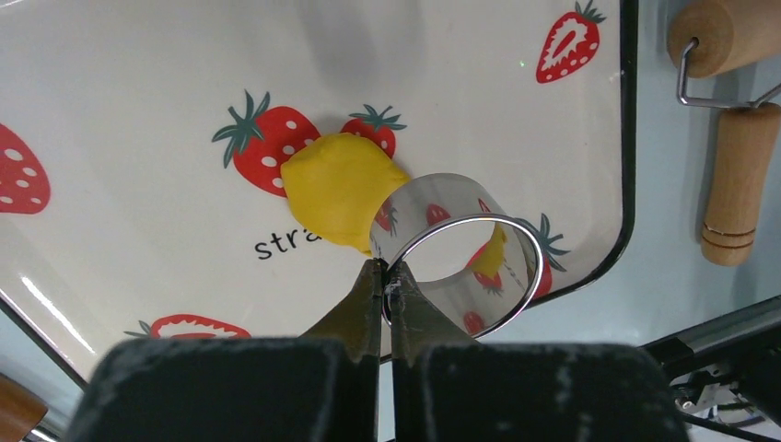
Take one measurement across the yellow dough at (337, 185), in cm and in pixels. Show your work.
Real size ≈ 6.1 cm
Opposite edges: (313, 232), (363, 138)
Apparent size = sqrt((363 - 313)^2 + (232 - 138)^2) = 106 px
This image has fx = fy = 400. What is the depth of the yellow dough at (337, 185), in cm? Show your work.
Depth = focal length * real size / apparent size = 400 * 6.1 / 106 = 23.0 cm
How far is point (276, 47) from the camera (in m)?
0.187
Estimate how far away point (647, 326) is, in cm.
33.8
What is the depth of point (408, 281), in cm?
12.2
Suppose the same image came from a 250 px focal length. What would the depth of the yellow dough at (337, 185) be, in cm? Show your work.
Depth = focal length * real size / apparent size = 250 * 6.1 / 106 = 14.4 cm
